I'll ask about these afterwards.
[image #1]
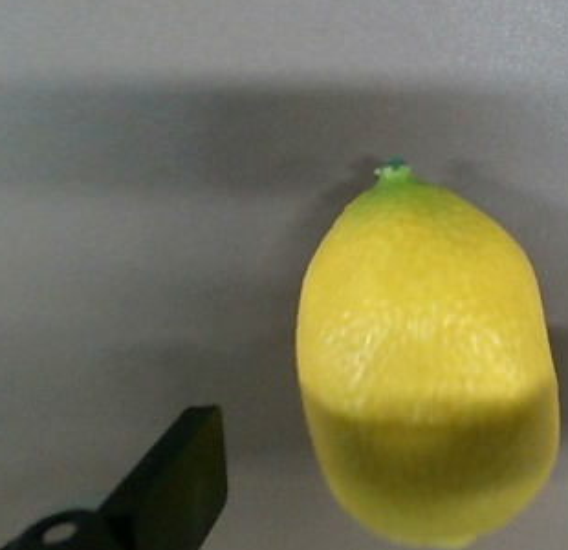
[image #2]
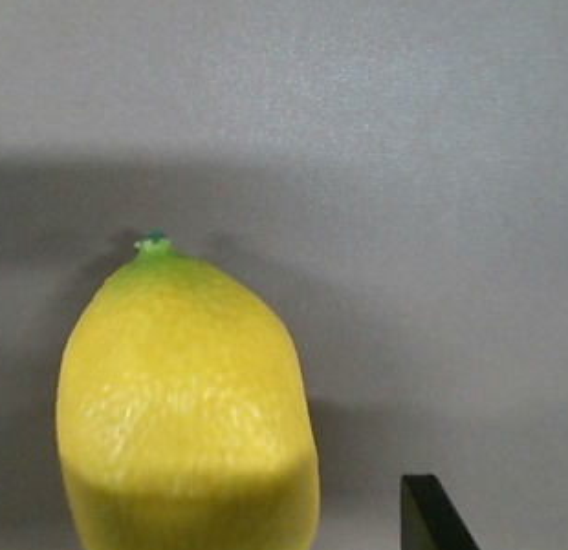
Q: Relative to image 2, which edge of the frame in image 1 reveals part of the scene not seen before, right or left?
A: left
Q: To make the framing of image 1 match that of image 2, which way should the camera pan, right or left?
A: right
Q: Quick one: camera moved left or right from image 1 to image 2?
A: right
